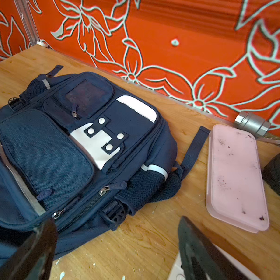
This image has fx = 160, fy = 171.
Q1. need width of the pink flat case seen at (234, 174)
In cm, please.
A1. roughly 10.5 centimetres

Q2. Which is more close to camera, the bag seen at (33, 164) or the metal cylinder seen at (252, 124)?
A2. the bag

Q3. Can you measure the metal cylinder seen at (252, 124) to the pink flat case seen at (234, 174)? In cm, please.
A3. roughly 14.6 centimetres

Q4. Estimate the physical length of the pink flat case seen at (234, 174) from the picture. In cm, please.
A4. roughly 20.1 centimetres

